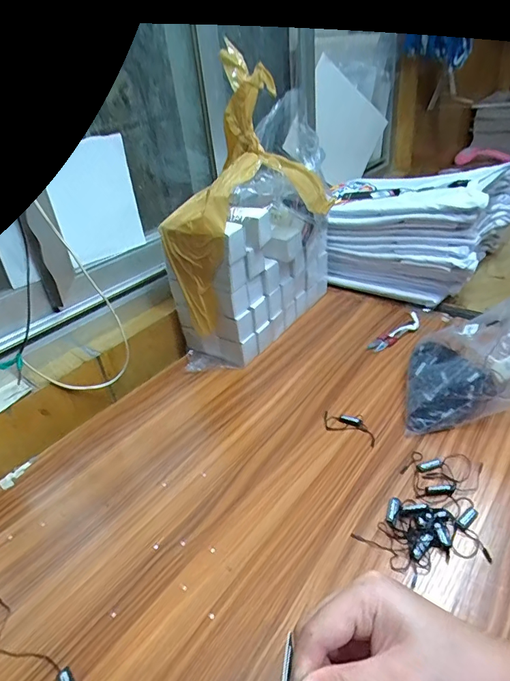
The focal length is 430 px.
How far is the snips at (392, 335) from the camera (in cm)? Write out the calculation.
Edge pixels: (373, 352), (418, 317)
Physical size ≈ 9.3 cm
Apparent size = √((418 - 373)² + (352 - 317)²) = 57 px
Depth = focal length × physical size / apparent size = 430 × 9.3 / 57 = 70.2 cm
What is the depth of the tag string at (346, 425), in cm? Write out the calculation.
Edge pixels: (323, 417), (375, 437)
Physical size ≈ 7.0 cm
Apparent size = √((375 - 323)² + (437 - 417)²) = 56 px
Depth = focal length × physical size / apparent size = 430 × 7.0 / 56 = 53.8 cm
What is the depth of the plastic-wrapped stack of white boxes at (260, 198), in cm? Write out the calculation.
Edge pixels: (226, 39), (210, 363)
Physical size ≈ 50.6 cm
Apparent size = √((226 - 210)² + (363 - 39)²) = 324 px
Depth = focal length × physical size / apparent size = 430 × 50.6 / 324 = 67.2 cm
